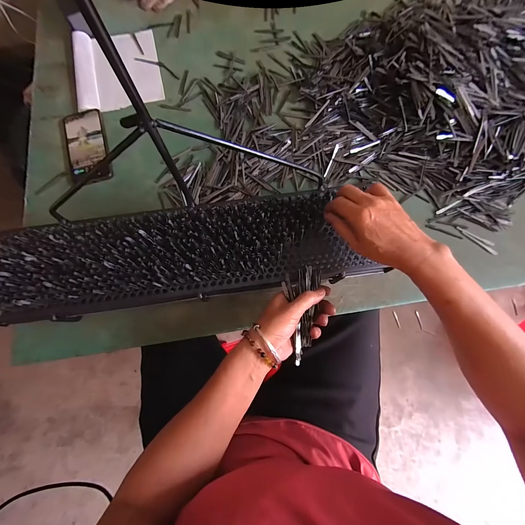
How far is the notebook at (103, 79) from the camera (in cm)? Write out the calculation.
Opposite edges: (74, 70), (160, 70)
Actual span ≈ 18.5 cm
Apparent span = 160 − 74 = 86 px
Focal length ≈ 250 px
Distance = focal length × actual span ÷ apparent span = 250 × 18.5 ÷ 86 = 53.8 cm
